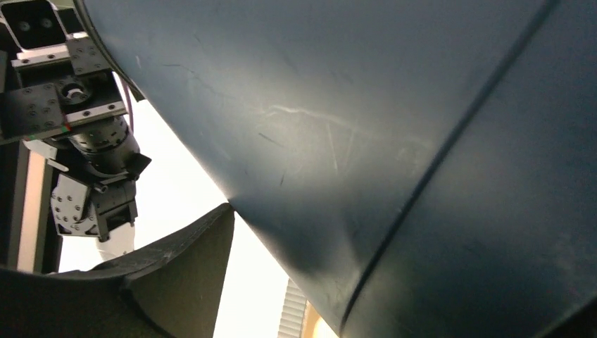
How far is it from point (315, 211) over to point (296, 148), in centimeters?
2 cm
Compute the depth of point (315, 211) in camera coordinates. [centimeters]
9 cm
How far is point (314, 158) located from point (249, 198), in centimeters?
4 cm
